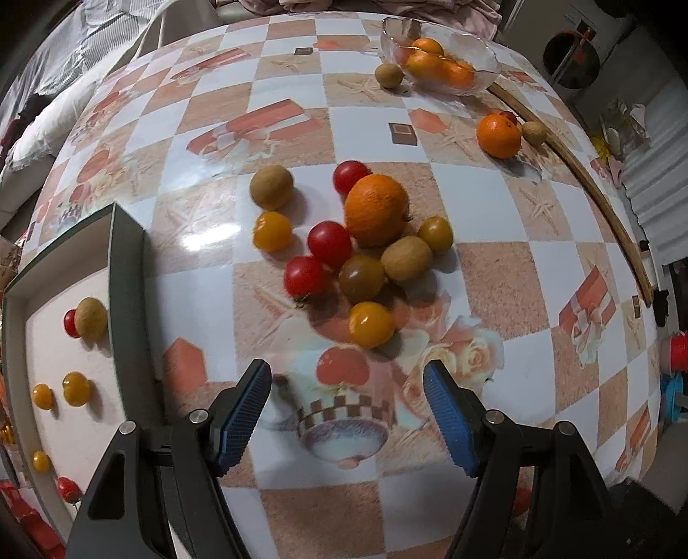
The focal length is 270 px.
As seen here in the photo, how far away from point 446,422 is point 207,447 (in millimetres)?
81

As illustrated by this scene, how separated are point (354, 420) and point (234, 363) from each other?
69 millimetres

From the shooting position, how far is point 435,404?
98 mm

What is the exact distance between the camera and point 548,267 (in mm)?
155

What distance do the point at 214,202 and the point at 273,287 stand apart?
7.2cm

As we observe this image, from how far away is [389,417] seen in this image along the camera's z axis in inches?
4.96

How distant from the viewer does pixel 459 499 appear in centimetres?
11.4

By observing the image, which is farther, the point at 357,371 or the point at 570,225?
the point at 570,225

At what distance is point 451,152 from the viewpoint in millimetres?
171

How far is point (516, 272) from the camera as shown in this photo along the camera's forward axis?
0.151 metres

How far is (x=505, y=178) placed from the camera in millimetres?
170

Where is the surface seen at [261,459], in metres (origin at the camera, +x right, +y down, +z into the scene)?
(-0.045, 0.088, 0.116)

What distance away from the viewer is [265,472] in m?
0.114

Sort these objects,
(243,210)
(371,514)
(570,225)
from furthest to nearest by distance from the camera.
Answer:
1. (570,225)
2. (243,210)
3. (371,514)

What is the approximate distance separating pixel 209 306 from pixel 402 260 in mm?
105

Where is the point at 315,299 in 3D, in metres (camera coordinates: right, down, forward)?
(-0.016, 0.003, 0.138)

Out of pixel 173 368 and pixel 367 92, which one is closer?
pixel 173 368
